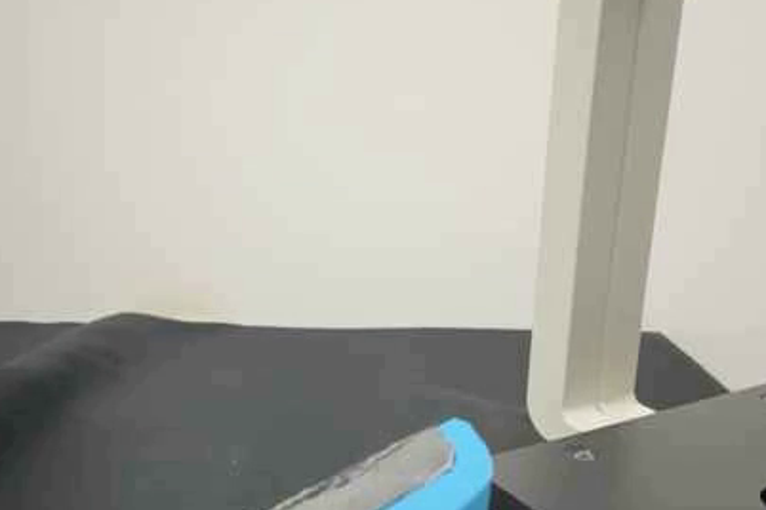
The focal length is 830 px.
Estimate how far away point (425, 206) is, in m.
0.906
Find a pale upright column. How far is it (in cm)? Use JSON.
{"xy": [603, 149], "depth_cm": 31.7}
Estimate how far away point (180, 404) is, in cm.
77.8
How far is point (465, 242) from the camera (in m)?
0.915
